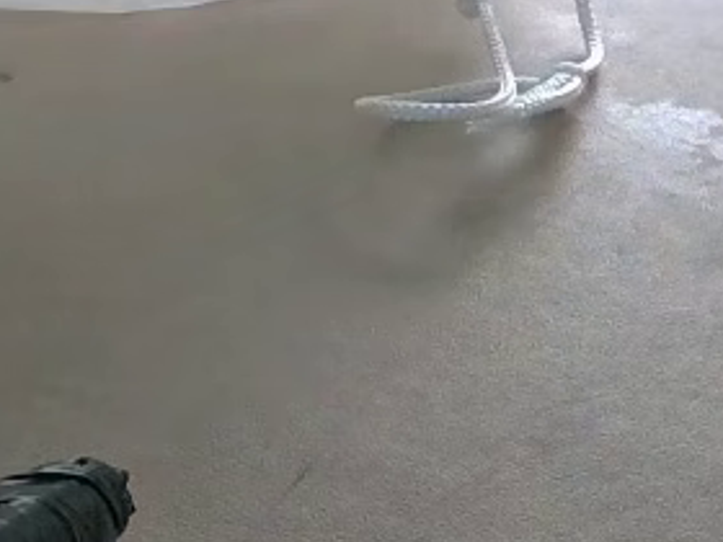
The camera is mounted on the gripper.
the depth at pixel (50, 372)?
about 15.6 centimeters
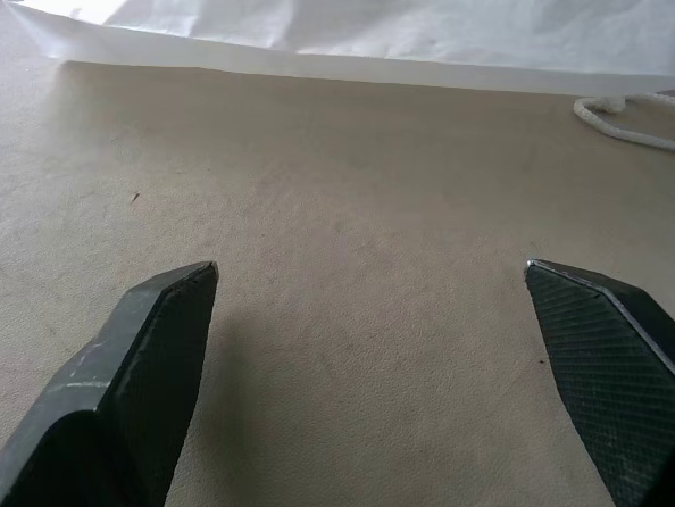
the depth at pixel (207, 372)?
about 9.7 centimeters
